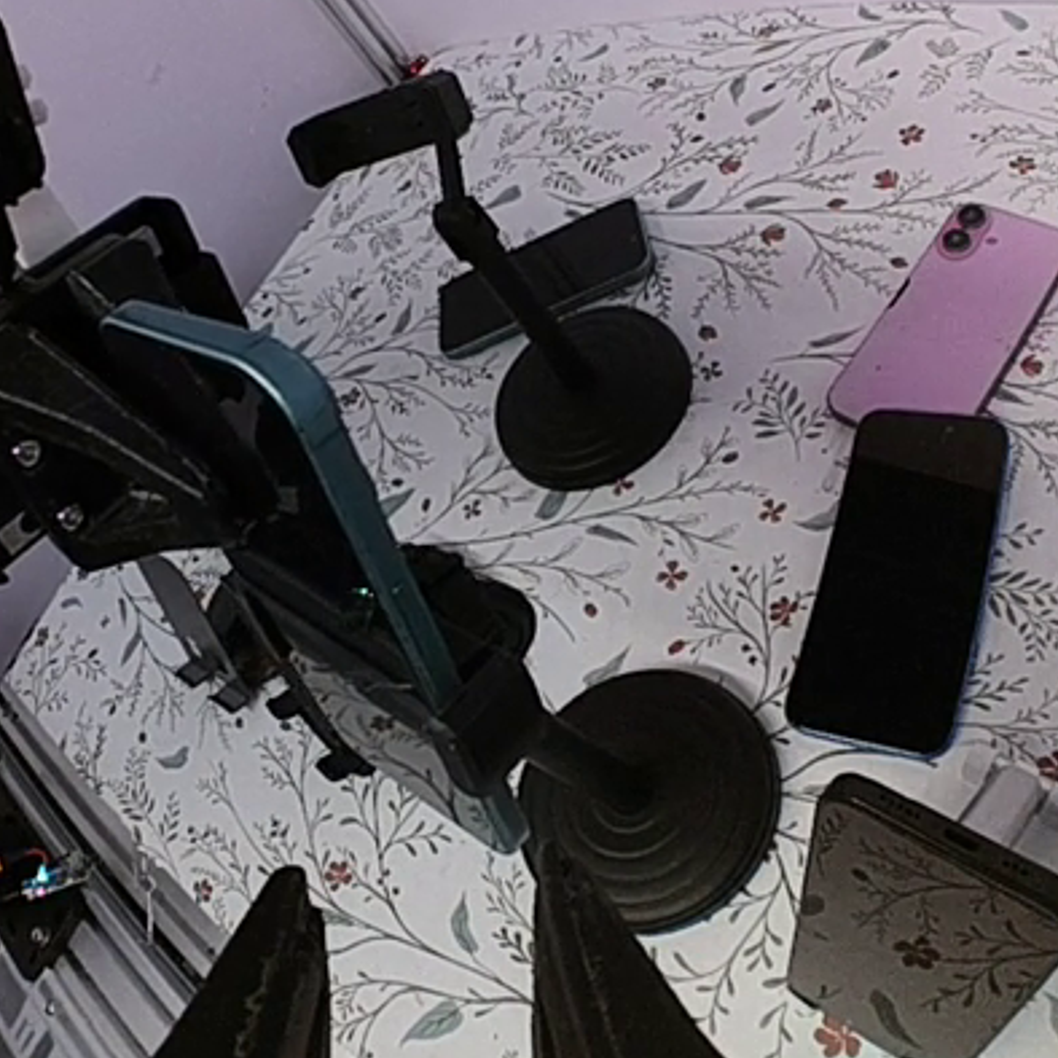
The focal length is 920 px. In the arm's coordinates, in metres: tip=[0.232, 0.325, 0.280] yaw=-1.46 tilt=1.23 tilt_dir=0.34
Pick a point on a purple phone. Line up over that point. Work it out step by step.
Purple phone: at (938, 350)
Going straight down, the gripper lands at: (813, 988)
Gap right in the image ≈ 0.119 m
Gap up in the image ≈ 0.251 m
Image right, in the arm's axes = (cos(yaw), sin(yaw)) = (cos(-1.46), sin(-1.46)) = (0.111, -0.994)
Image up, in the arm's axes = (-sin(yaw), cos(yaw)) = (0.994, 0.111)
Move = gap right · image right + gap up · image up = 0.119 · (0.111, -0.994) + 0.251 · (0.994, 0.111) = (0.263, -0.090) m
New position = tip + move = (0.232, 0.325) + (0.263, -0.090) = (0.495, 0.235) m
Length of the move = √(0.263² + (-0.090)²) = 0.278 m
Lined up before the move (within 0.02 m)? 0.278 ≥ 0.02, so no
